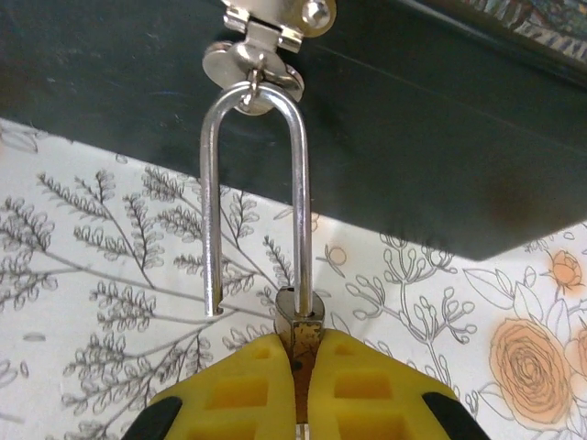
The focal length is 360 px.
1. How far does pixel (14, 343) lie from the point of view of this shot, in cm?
The depth is 9.5 centimeters.
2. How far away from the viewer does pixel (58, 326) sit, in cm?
Around 9.9 centimeters.
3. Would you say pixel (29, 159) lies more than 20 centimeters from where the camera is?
No.
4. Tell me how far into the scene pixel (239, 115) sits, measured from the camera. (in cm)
About 9.7 centimeters from the camera.
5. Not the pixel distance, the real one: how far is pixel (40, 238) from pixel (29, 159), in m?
I get 0.028 meters.
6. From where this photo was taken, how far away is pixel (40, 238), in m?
About 0.106 meters from the camera.
